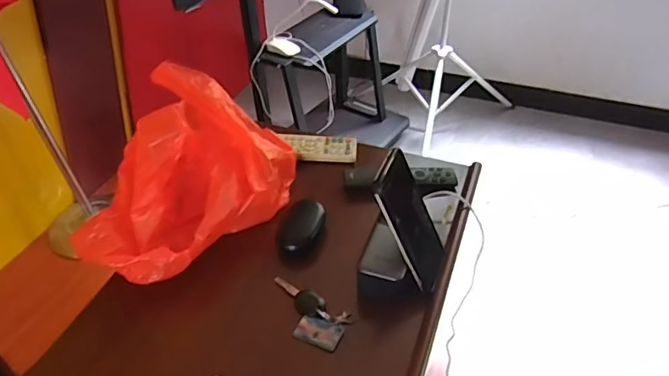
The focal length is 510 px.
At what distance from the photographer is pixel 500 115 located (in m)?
2.458

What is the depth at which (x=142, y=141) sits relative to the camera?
0.670 meters

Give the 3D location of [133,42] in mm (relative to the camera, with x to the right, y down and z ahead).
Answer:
(-699, -505, 1782)

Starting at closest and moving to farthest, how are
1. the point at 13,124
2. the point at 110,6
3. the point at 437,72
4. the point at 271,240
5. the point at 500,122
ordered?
1. the point at 271,240
2. the point at 13,124
3. the point at 110,6
4. the point at 437,72
5. the point at 500,122

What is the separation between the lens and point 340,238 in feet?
2.186

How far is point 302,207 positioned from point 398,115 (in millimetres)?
1739

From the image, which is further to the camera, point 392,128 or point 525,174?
point 392,128

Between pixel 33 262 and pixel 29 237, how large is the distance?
8.0 cm

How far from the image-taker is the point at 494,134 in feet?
8.117

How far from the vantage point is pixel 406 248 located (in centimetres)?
55.8

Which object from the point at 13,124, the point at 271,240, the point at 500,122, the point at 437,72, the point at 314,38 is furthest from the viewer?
the point at 500,122

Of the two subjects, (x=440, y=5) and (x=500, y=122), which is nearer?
(x=440, y=5)

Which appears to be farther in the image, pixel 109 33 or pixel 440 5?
pixel 440 5

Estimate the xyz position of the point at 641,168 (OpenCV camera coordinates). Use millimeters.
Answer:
(1363, -88, 2276)

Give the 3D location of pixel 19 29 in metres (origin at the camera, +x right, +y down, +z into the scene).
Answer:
(-0.866, -0.436, 1.407)

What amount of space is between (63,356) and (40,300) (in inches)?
41.12

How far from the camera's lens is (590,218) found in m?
1.849

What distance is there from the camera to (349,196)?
2.415 ft

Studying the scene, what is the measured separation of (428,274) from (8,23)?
1.376 m

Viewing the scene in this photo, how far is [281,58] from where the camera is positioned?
5.587 ft

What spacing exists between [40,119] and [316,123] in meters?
1.112

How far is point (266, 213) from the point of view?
0.679 meters

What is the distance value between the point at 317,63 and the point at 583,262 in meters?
1.140
